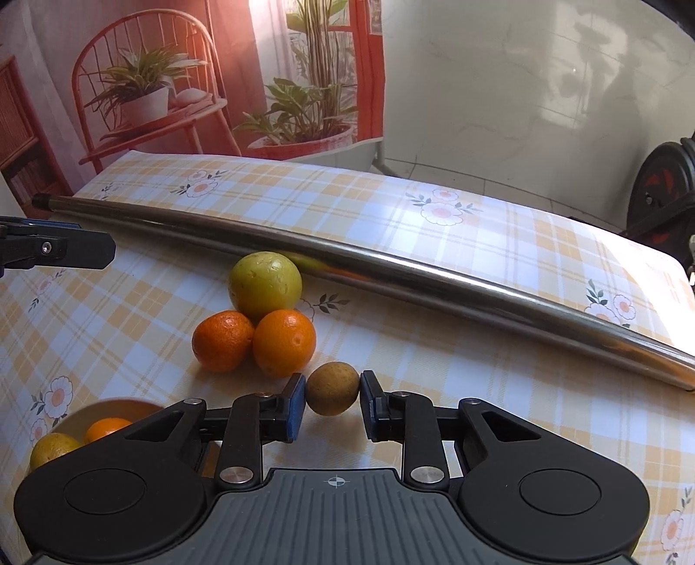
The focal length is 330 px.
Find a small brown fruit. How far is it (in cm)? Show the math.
Pixel: (332, 388)
Edges: (332, 361), (332, 416)
Span in pixels = 416 - 361 = 55 px
Actual span: about 2.3 cm
Distance = focal length * actual span / span in pixels = 330 * 2.3 / 55 = 13.8 cm
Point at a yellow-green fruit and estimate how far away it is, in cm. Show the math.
Pixel: (265, 286)
Edges: (230, 298), (298, 269)
Span in pixels = sqrt((298 - 230)^2 + (298 - 269)^2) = 74 px
Actual span: about 4.6 cm
Distance = focal length * actual span / span in pixels = 330 * 4.6 / 74 = 20.5 cm
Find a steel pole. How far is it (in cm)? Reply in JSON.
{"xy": [391, 265], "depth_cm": 19.8}
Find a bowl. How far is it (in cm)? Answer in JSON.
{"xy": [108, 411], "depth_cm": 15.2}
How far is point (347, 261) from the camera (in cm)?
20.7
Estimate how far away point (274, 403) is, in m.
0.101
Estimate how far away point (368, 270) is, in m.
0.204
